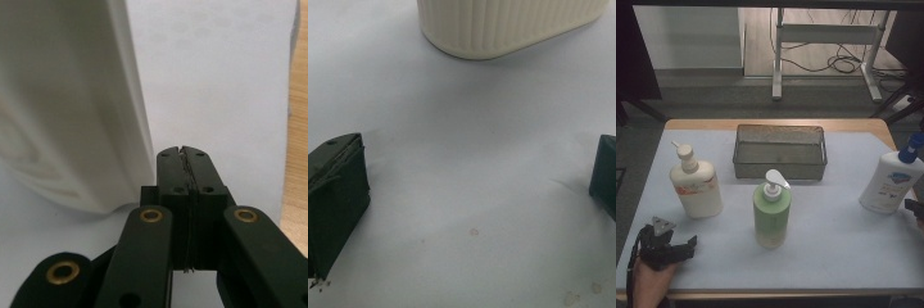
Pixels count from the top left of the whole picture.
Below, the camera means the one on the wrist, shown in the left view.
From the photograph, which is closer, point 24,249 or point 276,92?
point 24,249

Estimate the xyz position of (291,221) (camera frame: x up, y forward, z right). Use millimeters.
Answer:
(-34, 140, 70)

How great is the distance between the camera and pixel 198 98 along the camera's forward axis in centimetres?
16.2

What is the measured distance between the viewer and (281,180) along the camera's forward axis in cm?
13.5

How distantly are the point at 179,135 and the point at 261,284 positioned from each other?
0.10 m

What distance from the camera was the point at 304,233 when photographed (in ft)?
0.45

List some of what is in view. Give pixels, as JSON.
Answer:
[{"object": "white bottle", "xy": [24, 102]}]

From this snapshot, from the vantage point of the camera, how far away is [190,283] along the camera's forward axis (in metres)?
0.12

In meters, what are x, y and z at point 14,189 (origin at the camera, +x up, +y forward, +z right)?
(-0.018, 0.142, -0.071)

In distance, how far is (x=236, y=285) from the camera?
0.224 ft

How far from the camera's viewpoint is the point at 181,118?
0.512 ft

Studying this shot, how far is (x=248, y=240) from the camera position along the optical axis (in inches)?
2.43

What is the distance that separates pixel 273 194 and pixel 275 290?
9.0cm

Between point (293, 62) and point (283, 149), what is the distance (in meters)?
0.08

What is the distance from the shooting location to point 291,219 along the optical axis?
14.1 cm

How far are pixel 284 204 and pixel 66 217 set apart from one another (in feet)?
0.36

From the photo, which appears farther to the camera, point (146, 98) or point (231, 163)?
point (146, 98)

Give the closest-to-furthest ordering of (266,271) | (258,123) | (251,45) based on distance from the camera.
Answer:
(266,271), (258,123), (251,45)
